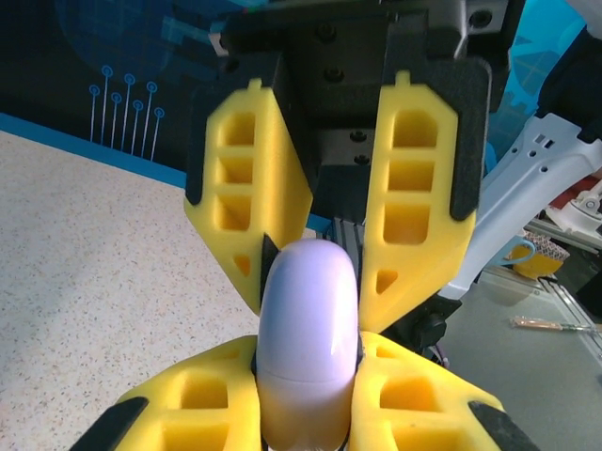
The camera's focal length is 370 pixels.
| the point at (339, 225) distance to camera | 721 mm |
| depth at the point at (541, 222) | 1103 mm |
| depth difference (the point at (536, 424) farther than the point at (353, 158)) | 332 mm |
| distance camera to the point at (389, 91) | 92 mm |
| the point at (295, 72) distance to camera | 122 mm |
| the point at (277, 371) depth | 66 mm |
| line length the point at (536, 424) to the point at (353, 158) | 534 mm |
